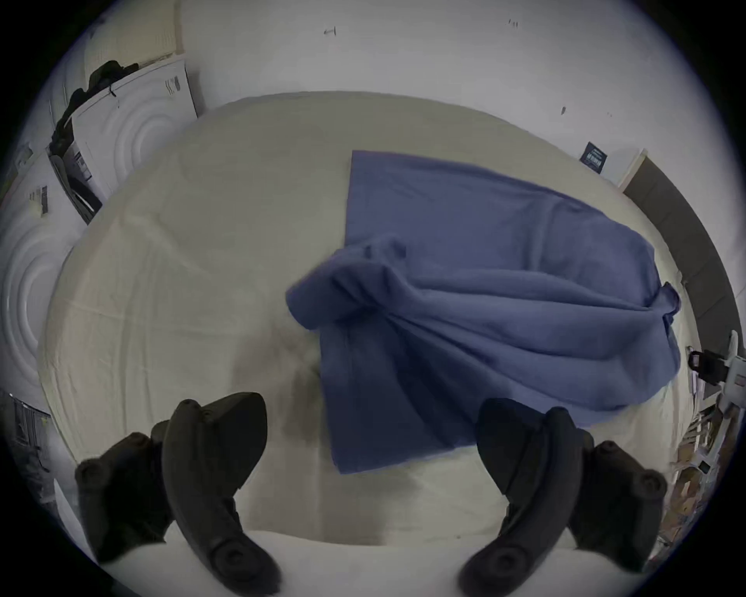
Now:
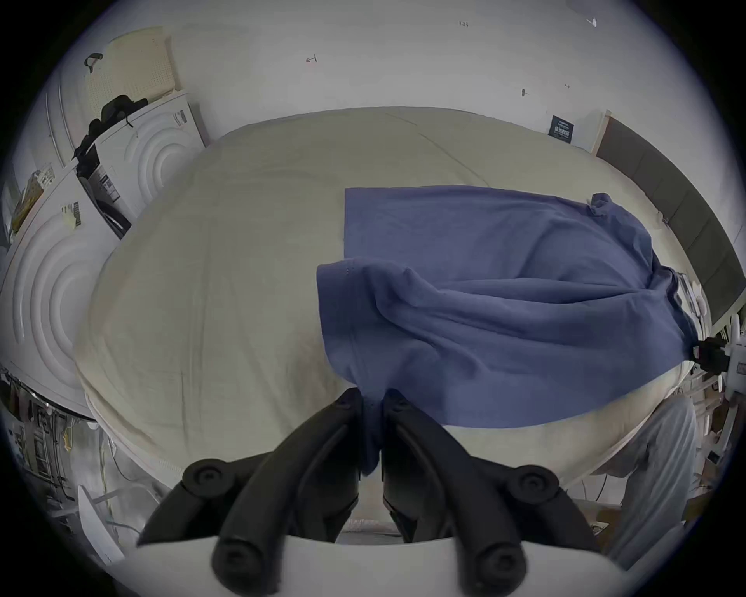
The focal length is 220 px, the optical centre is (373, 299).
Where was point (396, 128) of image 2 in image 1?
[416, 123]
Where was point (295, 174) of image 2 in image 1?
[257, 180]
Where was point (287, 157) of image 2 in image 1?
[261, 148]
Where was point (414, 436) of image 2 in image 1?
on the gripper
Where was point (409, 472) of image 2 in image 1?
on the gripper
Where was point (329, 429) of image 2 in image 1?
on the gripper
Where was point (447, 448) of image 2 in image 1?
on the gripper
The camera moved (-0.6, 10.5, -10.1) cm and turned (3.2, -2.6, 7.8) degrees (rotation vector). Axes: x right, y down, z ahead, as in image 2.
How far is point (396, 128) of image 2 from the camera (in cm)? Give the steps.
Match in image 1: (416, 123)
Lens distortion: too large to triangulate
Depth: about 44.9 cm
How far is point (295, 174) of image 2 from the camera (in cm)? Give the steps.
Match in image 1: (257, 180)
Lens distortion: too large to triangulate
Depth: about 31.5 cm
